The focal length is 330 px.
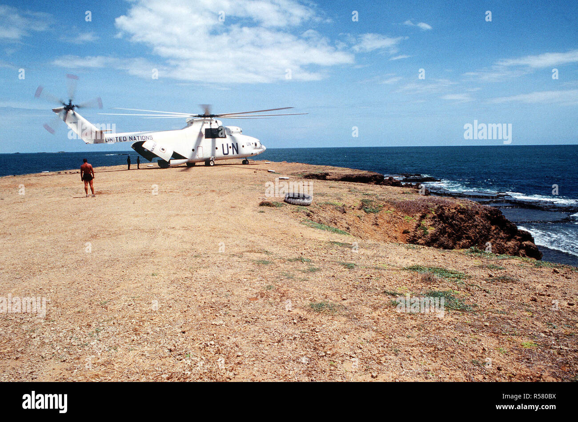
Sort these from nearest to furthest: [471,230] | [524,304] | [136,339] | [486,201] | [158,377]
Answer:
[158,377], [136,339], [524,304], [471,230], [486,201]

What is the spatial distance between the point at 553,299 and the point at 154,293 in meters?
8.05

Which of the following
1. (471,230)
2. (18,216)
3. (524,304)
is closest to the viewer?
(524,304)

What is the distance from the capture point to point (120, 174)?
90.0ft

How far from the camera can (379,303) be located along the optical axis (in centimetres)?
653

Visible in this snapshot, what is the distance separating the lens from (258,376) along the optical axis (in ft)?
14.5

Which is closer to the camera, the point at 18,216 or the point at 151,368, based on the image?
the point at 151,368

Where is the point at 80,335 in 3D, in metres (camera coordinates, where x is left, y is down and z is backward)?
(3.35, 2.00, -5.32)

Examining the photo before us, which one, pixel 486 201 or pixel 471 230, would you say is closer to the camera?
pixel 471 230

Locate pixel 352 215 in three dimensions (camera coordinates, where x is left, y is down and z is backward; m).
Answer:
(-3.10, 0.22, -16.23)

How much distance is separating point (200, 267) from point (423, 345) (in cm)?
532

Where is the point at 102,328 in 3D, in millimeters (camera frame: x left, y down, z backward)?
(3098, 1954, -5516)

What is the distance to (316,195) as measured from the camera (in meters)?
18.4

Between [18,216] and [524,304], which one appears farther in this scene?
[18,216]

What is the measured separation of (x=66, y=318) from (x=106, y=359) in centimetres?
175

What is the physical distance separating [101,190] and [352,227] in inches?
581

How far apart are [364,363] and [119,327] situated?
13.2ft

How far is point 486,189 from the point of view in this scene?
151 ft

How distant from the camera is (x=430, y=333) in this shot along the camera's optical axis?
546cm

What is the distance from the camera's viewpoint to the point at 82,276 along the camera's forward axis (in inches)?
300

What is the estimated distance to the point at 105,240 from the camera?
34.4 ft

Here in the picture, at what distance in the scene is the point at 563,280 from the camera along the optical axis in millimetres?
7664

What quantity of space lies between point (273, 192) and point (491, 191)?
37.5 meters
